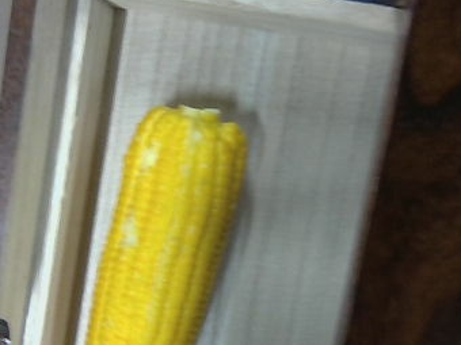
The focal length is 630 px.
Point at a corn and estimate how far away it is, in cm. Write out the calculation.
Pixel: (186, 156)
Edge pixels: (97, 284), (206, 311)
Apparent size = √((206 − 97)² + (311 − 284)²) = 112 px
Actual size ≈ 5.3 cm
Distance from the camera = focal length × actual size / apparent size = 630 × 5.3 / 112 = 29.8 cm
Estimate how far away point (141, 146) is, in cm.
29.0
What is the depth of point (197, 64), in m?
0.34
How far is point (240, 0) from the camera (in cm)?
27.0
